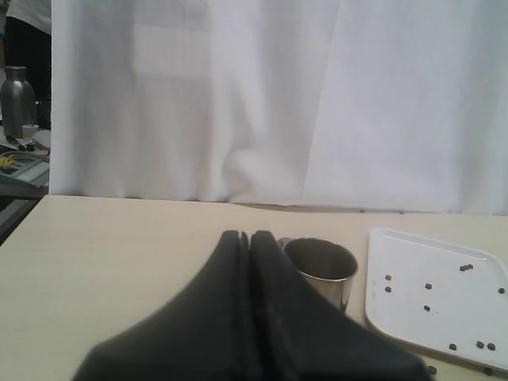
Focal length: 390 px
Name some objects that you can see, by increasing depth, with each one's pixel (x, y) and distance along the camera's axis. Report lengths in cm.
- metal cup: [328, 267], 45.2 cm
- white tray: [444, 298], 51.0 cm
- white curtain: [398, 105], 67.9 cm
- green plastic tray: [29, 169], 74.6 cm
- metal bottle: [17, 95], 94.0 cm

